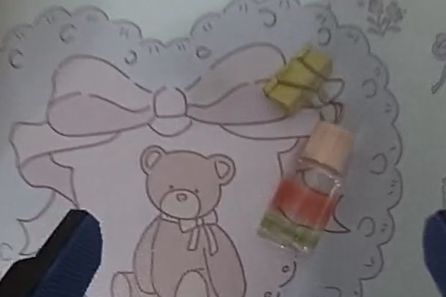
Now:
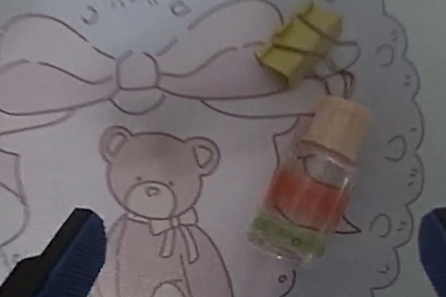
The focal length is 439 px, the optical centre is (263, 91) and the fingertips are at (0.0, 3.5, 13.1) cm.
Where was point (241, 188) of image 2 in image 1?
[252, 194]
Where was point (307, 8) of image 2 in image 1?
[305, 52]
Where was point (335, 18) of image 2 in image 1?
[326, 60]
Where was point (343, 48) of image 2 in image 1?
[332, 83]
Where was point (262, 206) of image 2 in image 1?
[269, 209]
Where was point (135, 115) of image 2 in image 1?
[168, 136]
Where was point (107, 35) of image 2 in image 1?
[145, 74]
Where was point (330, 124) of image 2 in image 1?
[322, 144]
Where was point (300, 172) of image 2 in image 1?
[300, 182]
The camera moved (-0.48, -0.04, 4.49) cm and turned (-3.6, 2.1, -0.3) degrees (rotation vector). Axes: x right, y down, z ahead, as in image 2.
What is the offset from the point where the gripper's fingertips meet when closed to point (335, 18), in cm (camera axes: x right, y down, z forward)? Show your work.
In image 1: (326, 60)
Lens distortion: small
Without the rotation = (326, 60) rotated by (3.6, -2.1, 0.3) degrees = (310, 33)
Parallax in x = 310 - 335 = -25 px
Pixels from centre = 310 - 263 = 47 px
Depth = (focal length * move right - pixels from centre * move ahead) / parallax = (439 * (-0.48) - 47 * 4.49) / (-25) = (-210.72 - 211.03) / (-25) = -421.75 / (-25) = 16.9 cm
Right of the camera = (x - centre x) * depth / focal length = (335 - 263) * 16.9 / 439 = 2.8 cm
Down from the camera = (y - centre y) * depth / focal length = (18 - 91) * 16.9 / 439 = -2.8 cm
From the fingertips = (right, down, depth) - fingertips = (2.8, -2.8, 16.9) - (0.0, 3.5, 13.1) = (2.8, -6.3, 3.8) cm
Would the fingertips close on that exact spot? no
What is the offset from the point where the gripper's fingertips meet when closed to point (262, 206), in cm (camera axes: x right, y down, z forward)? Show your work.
In image 1: (269, 209)
Lens distortion: small
Without the rotation = (269, 209) rotated by (3.6, -2.1, 0.3) degrees = (252, 180)
Parallax in y = 180 - 206 = -26 px
Pixels from centre = 180 - 91 = 89 px
Depth = (focal length * move down - pixels from centre * move ahead) / parallax = (439 * (-0.04) - 89 * 4.49) / (-26) = (-17.56 - 399.61) / (-26) = -417.17 / (-26) = 16.0 cm
Right of the camera = (x - centre x) * depth / focal length = (262 - 263) * 16.0 / 439 = 0.0 cm
Down from the camera = (y - centre y) * depth / focal length = (206 - 91) * 16.0 / 439 = 4.2 cm
From the fingertips = (right, down, depth) - fingertips = (0.0, 4.2, 16.0) - (0.0, 3.5, 13.1) = (0.0, 0.7, 2.9) cm
Would the fingertips close on that exact spot? no
